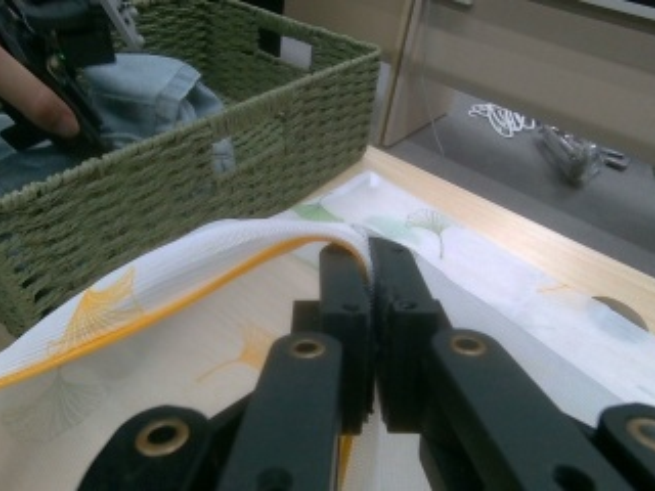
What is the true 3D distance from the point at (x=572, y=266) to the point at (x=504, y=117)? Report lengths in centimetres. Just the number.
204.9

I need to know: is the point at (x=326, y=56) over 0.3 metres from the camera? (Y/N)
Y

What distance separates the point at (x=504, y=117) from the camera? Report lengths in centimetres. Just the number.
223.6

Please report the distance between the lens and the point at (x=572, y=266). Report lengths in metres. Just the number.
0.413

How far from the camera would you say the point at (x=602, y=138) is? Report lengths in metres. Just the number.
1.393

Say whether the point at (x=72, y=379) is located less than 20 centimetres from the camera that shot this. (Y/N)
N

